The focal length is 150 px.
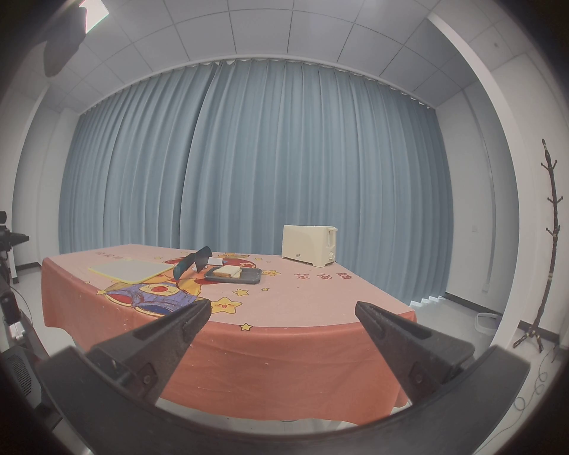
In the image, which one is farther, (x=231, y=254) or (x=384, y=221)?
(x=384, y=221)

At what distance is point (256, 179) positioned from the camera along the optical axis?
126.0 cm

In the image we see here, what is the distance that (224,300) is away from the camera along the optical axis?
288 mm

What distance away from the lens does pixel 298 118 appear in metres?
1.26

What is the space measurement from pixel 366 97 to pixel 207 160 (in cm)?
187.0

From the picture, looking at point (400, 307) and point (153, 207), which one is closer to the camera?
point (400, 307)

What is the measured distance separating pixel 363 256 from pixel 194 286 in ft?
4.64

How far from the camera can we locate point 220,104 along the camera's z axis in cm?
119.4

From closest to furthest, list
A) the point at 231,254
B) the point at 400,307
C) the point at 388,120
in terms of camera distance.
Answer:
the point at 400,307, the point at 231,254, the point at 388,120

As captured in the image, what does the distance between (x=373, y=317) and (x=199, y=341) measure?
245mm

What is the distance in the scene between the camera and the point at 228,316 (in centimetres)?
23.7

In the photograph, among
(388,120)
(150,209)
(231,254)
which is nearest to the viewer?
(231,254)

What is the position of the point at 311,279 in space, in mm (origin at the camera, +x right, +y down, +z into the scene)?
(82, 156, 448)

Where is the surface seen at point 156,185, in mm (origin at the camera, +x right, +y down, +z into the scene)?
(-1222, -404, 1191)

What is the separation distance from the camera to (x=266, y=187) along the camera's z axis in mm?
1267

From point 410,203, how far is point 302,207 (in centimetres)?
122.4

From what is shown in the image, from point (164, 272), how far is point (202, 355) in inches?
12.43

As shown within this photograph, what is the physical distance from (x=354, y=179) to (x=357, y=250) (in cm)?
66.4

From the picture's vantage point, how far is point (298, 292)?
0.35 metres

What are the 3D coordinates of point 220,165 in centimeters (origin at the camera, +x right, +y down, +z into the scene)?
(-56.2, -55.3, 125.1)

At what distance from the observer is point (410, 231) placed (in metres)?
1.38

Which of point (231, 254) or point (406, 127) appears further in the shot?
point (406, 127)

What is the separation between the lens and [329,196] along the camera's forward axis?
4.308 ft
